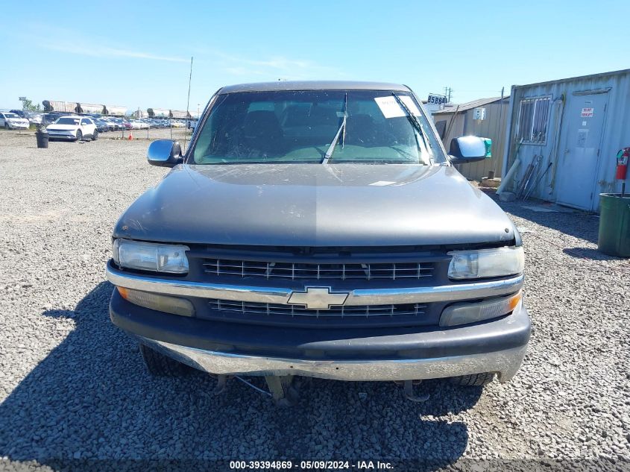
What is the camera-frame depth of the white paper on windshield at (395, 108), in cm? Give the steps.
Opposite edges: (374, 98), (421, 115)
True size across the view: about 39.9 cm
Size in pixels = sqrt((421 - 374)^2 + (115 - 98)^2) = 50 px
Focal length: about 480 px
Depth = focal length * true size / size in pixels = 480 * 39.9 / 50 = 383.0 cm
